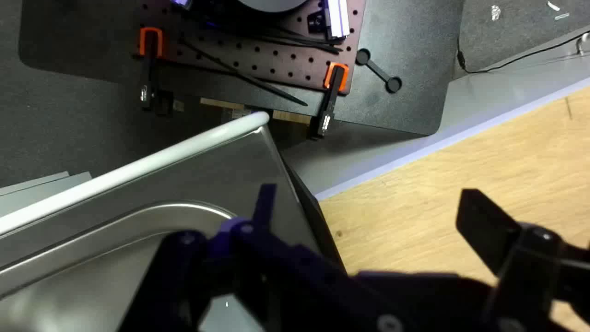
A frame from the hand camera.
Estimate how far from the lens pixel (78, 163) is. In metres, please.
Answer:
roughly 1.234 metres
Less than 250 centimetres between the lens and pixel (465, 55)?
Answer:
yep
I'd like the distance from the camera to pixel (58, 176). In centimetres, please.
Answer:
roughly 122.1 centimetres
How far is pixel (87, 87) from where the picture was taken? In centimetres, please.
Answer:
roughly 119.8 centimetres
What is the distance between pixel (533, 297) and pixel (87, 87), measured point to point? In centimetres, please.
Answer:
roughly 141.0 centimetres
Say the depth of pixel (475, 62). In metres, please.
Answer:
roughly 1.239 metres
